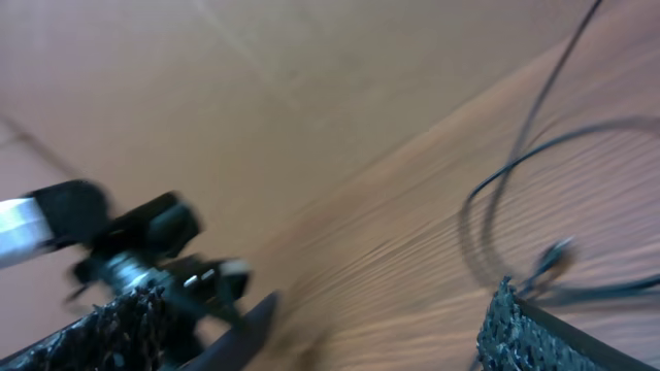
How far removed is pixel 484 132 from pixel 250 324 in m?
0.385

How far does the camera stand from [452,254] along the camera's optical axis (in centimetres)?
34.6

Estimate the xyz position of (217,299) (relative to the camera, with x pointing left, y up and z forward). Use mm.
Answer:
(106, -111, 320)

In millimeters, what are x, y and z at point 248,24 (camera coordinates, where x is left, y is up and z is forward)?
(140, 283, 588)

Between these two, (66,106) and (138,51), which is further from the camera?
(66,106)

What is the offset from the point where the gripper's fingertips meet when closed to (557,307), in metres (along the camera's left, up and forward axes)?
(-0.164, -0.053, 0.141)

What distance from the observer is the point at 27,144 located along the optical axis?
954mm

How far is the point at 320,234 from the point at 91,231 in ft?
1.185

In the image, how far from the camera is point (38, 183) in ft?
3.047

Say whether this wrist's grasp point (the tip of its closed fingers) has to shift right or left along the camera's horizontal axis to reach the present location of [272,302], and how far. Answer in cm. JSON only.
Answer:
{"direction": "left", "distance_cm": 5.9}

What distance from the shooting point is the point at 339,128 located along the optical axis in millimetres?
662

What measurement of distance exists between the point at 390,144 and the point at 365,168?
7.2cm

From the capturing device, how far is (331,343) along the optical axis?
0.383m

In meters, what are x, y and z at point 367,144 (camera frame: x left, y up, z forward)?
(-0.081, 0.078, 0.667)

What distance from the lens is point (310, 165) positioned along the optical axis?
73.1 centimetres

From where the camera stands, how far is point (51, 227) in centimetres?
33.0

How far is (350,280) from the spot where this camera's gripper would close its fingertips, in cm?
36.3

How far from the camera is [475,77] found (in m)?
0.545

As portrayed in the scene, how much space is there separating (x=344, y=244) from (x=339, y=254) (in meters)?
0.018

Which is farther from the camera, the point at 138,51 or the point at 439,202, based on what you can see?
the point at 138,51

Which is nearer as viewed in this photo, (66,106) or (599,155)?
(599,155)

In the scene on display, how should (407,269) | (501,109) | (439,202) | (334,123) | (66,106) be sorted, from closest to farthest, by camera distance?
(407,269), (439,202), (501,109), (334,123), (66,106)

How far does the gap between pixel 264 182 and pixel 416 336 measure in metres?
0.558

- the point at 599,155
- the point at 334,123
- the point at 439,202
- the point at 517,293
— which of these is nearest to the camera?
the point at 517,293

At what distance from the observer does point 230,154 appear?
76.9cm

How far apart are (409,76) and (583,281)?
1.387 feet

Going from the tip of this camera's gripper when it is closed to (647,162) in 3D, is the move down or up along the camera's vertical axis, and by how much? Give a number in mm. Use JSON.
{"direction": "up", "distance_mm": 52}
